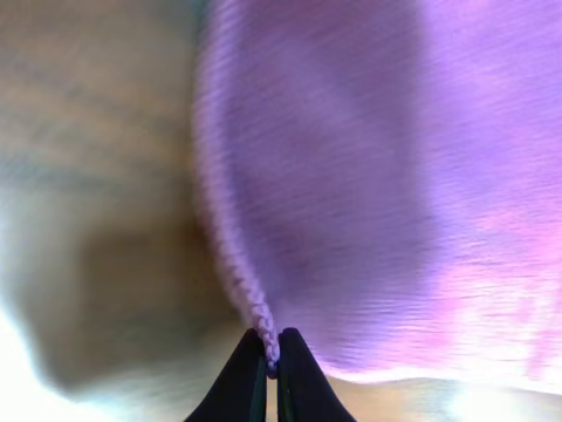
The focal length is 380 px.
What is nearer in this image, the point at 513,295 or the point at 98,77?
the point at 98,77

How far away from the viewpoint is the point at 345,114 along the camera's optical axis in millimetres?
99

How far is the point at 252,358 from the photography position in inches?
2.97

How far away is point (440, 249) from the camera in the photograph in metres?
0.117

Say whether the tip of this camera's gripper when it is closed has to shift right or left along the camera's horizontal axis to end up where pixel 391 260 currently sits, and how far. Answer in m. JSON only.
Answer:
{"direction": "right", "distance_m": 0.036}

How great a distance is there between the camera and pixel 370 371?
12.0 centimetres

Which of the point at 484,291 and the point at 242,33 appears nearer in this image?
the point at 242,33

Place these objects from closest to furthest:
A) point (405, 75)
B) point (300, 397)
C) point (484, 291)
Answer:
point (300, 397)
point (405, 75)
point (484, 291)

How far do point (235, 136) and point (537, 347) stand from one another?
136 millimetres

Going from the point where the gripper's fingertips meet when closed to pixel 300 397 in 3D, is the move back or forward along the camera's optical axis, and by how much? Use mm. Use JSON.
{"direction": "back", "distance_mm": 34}

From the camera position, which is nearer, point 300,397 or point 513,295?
point 300,397

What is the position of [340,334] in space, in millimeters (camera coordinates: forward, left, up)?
(111, -17, -36)

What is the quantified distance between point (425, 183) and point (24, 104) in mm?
103

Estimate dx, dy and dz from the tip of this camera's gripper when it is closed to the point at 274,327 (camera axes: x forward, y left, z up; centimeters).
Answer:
(0.7, -0.2, 0.3)

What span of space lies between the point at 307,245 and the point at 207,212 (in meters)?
0.028

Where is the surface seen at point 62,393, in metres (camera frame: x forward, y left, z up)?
(0.091, 0.054, -0.045)

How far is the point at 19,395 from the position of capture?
0.286 ft

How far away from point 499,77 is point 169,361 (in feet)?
0.410

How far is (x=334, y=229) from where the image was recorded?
0.103m

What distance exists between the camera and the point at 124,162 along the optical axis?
8.7cm

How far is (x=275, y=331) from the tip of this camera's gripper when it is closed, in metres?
0.008

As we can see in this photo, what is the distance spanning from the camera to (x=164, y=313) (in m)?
0.096

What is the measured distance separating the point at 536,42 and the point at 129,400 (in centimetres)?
15.6

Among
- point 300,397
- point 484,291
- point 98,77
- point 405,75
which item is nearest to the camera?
point 300,397

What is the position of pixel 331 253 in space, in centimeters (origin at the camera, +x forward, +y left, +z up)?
(10.5, -1.4, -1.2)

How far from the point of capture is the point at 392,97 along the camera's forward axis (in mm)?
104

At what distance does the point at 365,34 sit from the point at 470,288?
0.279 ft
